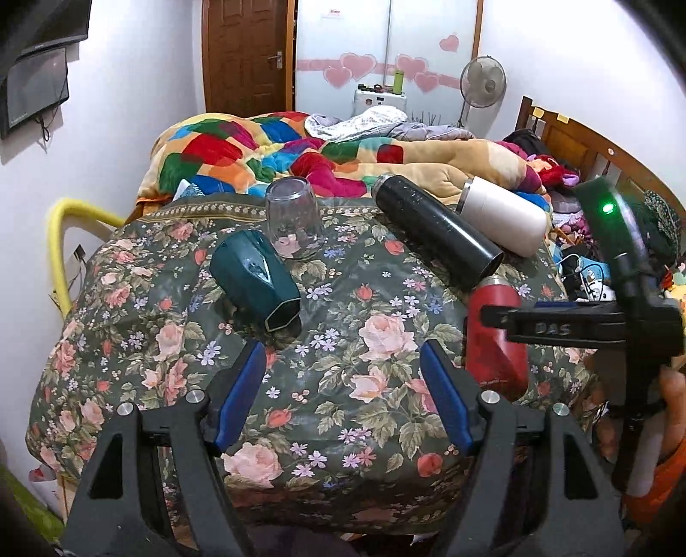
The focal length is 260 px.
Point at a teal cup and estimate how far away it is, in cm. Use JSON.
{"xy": [257, 279], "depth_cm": 22.3}
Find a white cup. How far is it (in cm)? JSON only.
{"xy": [502, 214], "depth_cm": 30.9}
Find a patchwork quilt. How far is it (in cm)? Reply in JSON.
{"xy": [266, 154], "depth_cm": 77.3}
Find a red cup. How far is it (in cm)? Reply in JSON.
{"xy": [493, 339], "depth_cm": 18.9}
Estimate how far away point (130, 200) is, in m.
1.18
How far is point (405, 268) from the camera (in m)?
0.31
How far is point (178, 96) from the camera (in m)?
1.55
